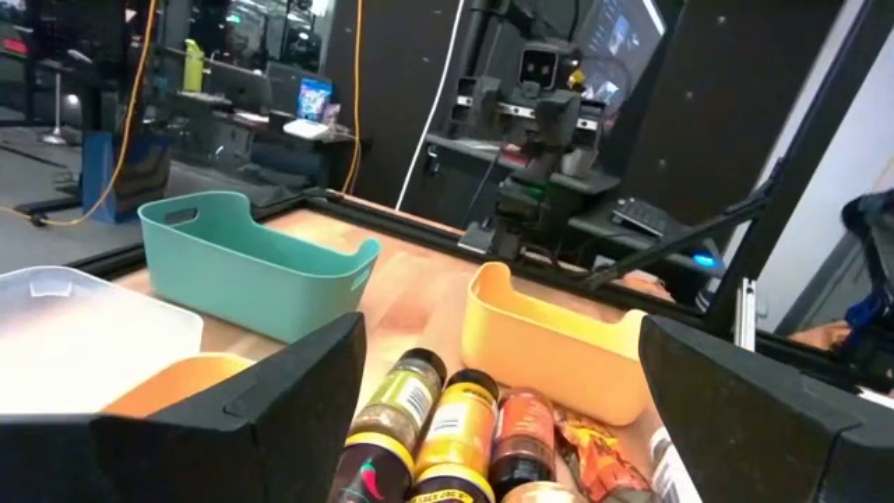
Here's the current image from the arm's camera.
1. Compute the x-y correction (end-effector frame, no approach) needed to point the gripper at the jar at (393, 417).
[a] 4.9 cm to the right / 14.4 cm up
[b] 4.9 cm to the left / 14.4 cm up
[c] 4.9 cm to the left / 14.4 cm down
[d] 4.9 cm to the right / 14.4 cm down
[c] 4.9 cm to the left / 14.4 cm down
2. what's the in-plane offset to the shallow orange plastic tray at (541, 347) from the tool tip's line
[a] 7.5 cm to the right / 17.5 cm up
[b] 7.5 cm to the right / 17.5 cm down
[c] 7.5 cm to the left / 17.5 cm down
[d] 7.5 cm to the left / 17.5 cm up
[b] 7.5 cm to the right / 17.5 cm down
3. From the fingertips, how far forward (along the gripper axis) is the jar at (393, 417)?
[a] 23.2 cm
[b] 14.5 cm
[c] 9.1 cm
[b] 14.5 cm
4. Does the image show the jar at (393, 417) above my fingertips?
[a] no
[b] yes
[a] no
